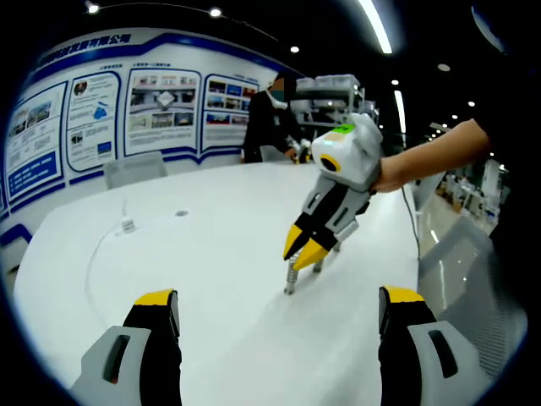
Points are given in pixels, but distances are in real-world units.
1. Measure the straight-line distance from the spot at [377, 137] to the spot at [273, 321]. Use a full sentence.
Measured point to point, the spot at [377, 137] and the spot at [273, 321] are 25.8 cm apart.
2. how far away is the spot at [377, 137] from the camera in this shot
Use a full sentence.
The spot at [377, 137] has a depth from the camera of 15.6 cm.
3. Determine whether the spot at [187, 145] is positioned at a distance of less than 80 cm from the camera. Yes or no?
no
4. Which is closer: the spot at [306, 172], the spot at [276, 326]? Use a full sentence.
In the depth comparison of the spot at [306, 172] and the spot at [276, 326], the closer one is the spot at [276, 326].
5. Tell me the distance from the camera to the spot at [273, 321]. Use a full sentence.
The distance between the camera and the spot at [273, 321] comes out to 20.7 cm.
6. What's the depth of the spot at [271, 304] in this frame? Use a full sentence.
The spot at [271, 304] is at a depth of 23.6 cm.
